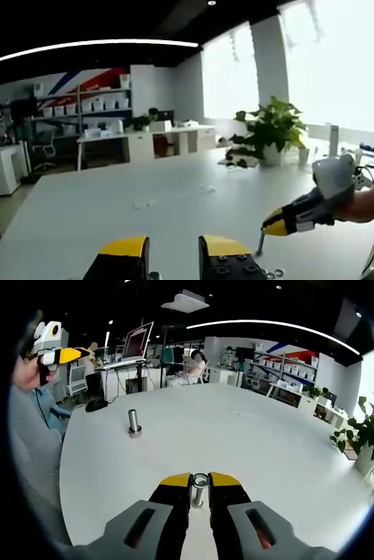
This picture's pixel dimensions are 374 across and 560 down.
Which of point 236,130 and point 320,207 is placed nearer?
point 320,207

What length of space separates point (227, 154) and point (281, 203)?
460mm

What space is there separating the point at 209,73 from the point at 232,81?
30.91 inches

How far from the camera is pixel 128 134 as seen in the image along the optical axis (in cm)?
291.6

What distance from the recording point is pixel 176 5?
258.7cm

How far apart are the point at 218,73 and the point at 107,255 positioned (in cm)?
413.7

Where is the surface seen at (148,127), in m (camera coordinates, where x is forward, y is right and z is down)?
(3.301, -0.667, -0.216)

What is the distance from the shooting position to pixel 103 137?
9.162 feet

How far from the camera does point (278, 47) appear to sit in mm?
2374

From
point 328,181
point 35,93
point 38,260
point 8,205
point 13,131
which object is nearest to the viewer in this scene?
point 328,181

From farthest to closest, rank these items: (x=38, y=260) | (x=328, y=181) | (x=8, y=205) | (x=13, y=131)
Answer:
(x=13, y=131) → (x=8, y=205) → (x=38, y=260) → (x=328, y=181)

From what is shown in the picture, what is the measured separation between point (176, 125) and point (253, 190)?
3.097 m

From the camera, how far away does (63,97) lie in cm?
426.3

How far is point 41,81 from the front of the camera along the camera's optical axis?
4047mm

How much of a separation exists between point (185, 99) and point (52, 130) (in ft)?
11.922

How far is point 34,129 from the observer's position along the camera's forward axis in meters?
3.915

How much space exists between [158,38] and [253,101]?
255.4 centimetres

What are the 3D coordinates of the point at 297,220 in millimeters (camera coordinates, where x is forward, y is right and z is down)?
(263, 185, 127)

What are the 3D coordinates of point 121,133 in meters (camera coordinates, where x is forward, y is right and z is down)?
(3.063, -1.070, -0.120)

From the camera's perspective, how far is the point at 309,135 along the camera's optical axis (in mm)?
2205

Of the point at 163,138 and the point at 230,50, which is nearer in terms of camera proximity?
the point at 230,50

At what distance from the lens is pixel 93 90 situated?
4.538 meters

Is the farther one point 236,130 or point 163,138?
point 163,138
